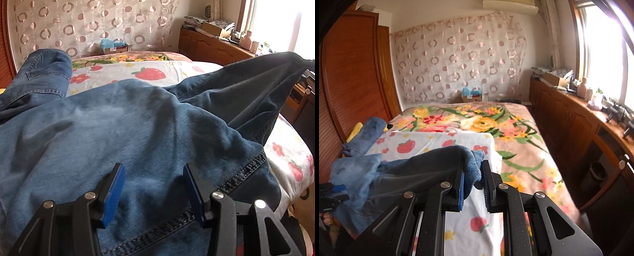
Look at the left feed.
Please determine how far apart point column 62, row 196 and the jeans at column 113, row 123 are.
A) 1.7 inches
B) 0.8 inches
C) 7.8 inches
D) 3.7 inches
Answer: D
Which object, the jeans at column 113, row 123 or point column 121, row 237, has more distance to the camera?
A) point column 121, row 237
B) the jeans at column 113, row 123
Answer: B
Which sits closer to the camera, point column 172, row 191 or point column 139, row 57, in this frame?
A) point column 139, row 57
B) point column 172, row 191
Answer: B
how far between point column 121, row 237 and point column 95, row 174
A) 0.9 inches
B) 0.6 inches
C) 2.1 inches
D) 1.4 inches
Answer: C
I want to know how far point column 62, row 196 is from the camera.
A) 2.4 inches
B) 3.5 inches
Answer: B
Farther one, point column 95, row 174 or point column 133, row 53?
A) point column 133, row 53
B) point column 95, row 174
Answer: A
